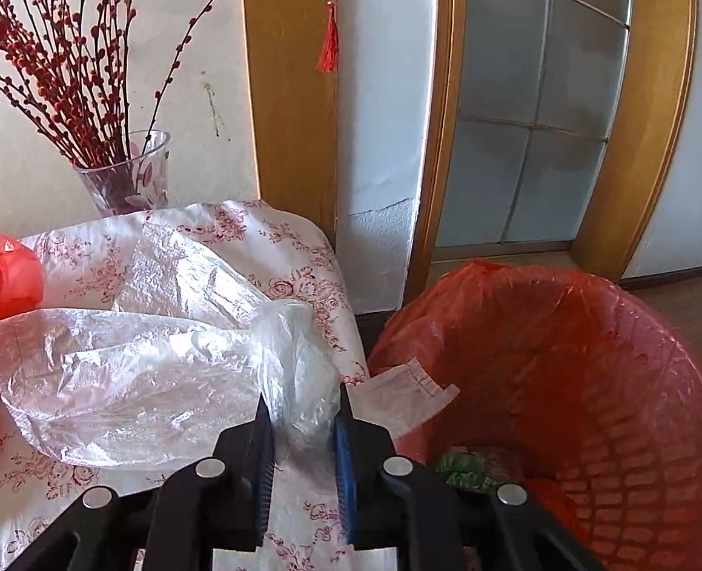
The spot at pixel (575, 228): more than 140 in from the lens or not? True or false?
false
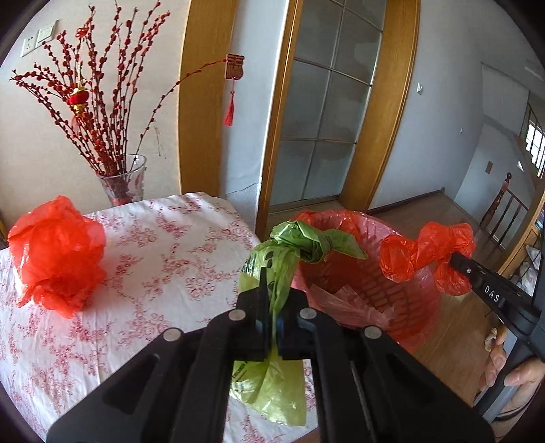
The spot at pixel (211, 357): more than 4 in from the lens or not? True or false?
false
